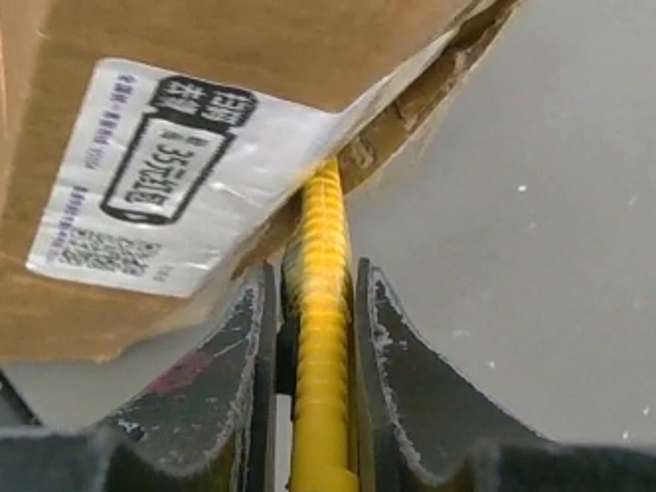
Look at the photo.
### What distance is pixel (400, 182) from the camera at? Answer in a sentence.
In camera coordinates, pixel (400, 182) has a depth of 29.8 centimeters.

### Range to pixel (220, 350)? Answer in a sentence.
Pixel (220, 350) lies at roughly 10.2 centimeters from the camera.

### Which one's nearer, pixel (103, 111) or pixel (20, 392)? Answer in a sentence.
In this photo, of pixel (103, 111) and pixel (20, 392), the one closer to the camera is pixel (103, 111).

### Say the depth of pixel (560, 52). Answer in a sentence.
From where the picture was taken, pixel (560, 52) is about 33.9 centimeters away.

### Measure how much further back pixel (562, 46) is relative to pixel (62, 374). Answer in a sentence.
Seen from the camera, pixel (562, 46) lies further off than pixel (62, 374) by about 9.6 centimeters.

